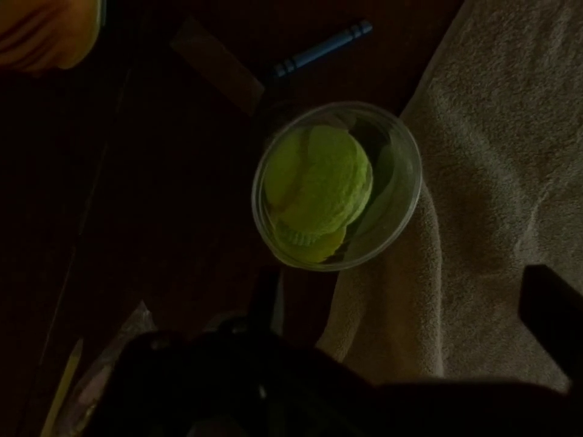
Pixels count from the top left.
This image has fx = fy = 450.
1. From the camera, how far is the blue crayon near 320,49?
approx. 304 millimeters
2. From the surface at 512,158, how far is the thin yellow stick near 62,386?
approx. 425 millimeters
3. From where this photo was taken, how far away is the yellow-green ball near 323,182?
approx. 235 millimeters
4. What's the distance from my viewpoint to the surface at 32,413?
approx. 374 millimeters
5. depth from camera for the thin yellow stick near 62,386
approx. 369 millimeters
